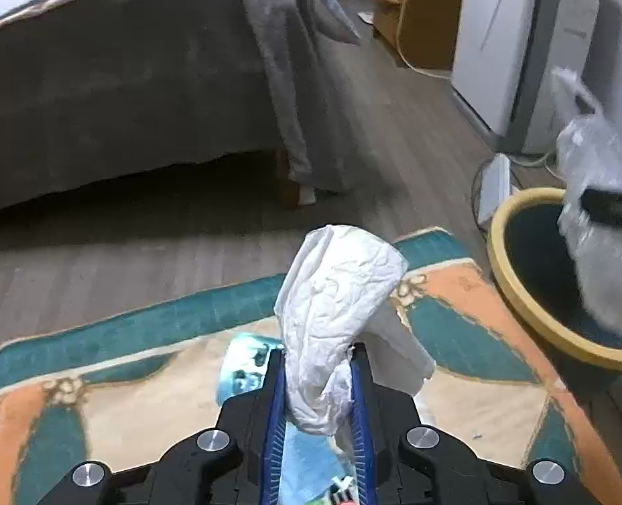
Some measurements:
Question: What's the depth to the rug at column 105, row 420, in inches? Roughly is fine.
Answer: 12 inches.

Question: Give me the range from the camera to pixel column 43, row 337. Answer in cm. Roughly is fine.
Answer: 34 centimetres.

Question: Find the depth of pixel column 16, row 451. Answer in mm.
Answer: 259 millimetres.

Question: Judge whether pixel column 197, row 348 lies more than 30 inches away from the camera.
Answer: No.

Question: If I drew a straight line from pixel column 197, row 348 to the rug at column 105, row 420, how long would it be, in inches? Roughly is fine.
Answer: 4 inches.

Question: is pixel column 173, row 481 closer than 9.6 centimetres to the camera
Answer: Yes.

